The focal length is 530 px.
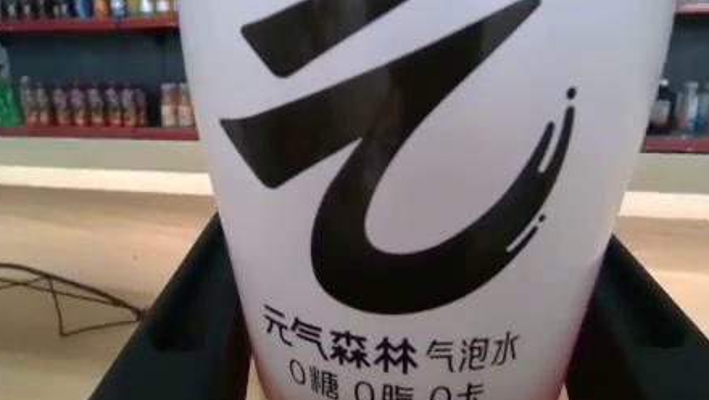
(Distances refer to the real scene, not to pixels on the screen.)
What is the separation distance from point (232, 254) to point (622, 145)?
57mm

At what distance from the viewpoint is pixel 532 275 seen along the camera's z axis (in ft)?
0.227

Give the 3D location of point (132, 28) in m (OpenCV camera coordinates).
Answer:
(-0.753, -0.583, 1.791)

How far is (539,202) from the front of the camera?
0.064m

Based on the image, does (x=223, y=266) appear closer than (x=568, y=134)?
No

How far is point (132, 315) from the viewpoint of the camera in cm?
55.1

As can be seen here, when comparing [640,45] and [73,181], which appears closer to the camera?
[640,45]

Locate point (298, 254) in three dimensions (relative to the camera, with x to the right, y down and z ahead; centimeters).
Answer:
(-0.7, 0.7, 6.9)

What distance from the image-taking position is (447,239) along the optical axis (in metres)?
0.064

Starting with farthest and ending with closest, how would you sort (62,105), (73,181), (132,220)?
(62,105), (132,220), (73,181)

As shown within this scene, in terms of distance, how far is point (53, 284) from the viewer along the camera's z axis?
0.596 meters

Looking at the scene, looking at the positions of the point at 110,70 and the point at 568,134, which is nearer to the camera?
the point at 568,134

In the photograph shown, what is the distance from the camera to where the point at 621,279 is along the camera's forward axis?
0.090 m

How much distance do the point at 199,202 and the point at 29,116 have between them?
172.4cm

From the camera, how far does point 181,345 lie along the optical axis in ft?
0.271

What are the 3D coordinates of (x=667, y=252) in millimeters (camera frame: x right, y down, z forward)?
(251, 42, 412)

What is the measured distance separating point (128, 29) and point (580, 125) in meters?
2.014

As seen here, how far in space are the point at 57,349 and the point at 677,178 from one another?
564 millimetres

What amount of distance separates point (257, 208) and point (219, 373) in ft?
0.085

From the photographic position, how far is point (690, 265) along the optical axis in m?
0.410

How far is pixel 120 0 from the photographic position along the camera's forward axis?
1720 mm

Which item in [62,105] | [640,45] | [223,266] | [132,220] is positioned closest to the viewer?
[640,45]
